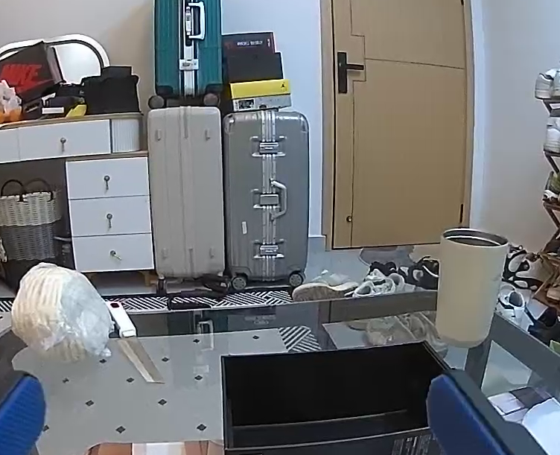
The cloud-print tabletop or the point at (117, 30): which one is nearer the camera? cloud-print tabletop not visible
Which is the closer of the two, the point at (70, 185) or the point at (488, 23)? the point at (70, 185)
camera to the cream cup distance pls 0.48m
